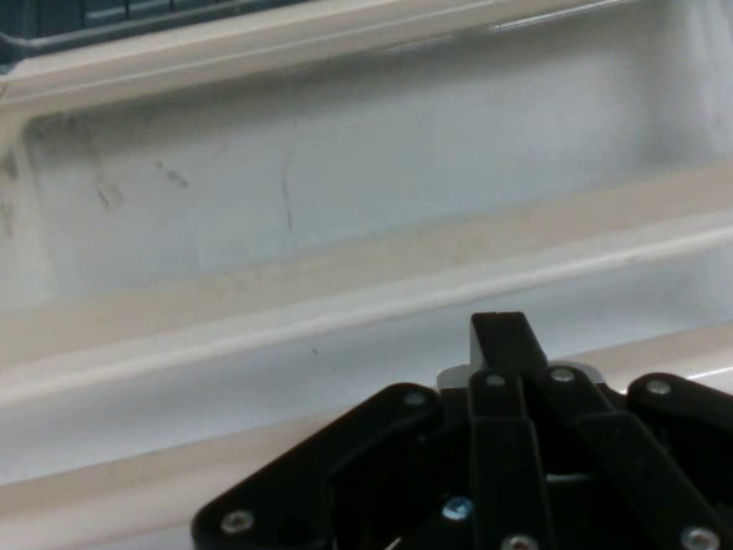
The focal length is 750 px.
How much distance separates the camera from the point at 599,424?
0.121m

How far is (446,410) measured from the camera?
5.69 inches

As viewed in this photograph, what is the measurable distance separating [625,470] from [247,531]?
5.4 centimetres

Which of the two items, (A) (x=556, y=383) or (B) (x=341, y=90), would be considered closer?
(A) (x=556, y=383)

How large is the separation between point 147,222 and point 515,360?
313mm

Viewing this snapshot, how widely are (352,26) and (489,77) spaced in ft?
0.275

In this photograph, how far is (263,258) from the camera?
0.418m

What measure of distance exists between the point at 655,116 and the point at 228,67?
245 millimetres

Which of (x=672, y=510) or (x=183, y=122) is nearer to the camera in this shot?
(x=672, y=510)

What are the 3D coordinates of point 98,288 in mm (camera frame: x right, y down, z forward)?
(-147, 7, 418)

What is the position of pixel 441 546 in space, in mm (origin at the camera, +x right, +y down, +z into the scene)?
(10, 38, 106)

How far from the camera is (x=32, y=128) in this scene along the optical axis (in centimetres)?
44.5

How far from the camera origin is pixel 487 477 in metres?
0.109

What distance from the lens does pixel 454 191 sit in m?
0.420

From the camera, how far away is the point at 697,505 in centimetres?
9.9

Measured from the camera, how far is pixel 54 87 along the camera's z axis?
0.426 m

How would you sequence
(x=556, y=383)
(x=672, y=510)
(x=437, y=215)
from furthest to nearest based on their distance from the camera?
(x=437, y=215) > (x=556, y=383) > (x=672, y=510)
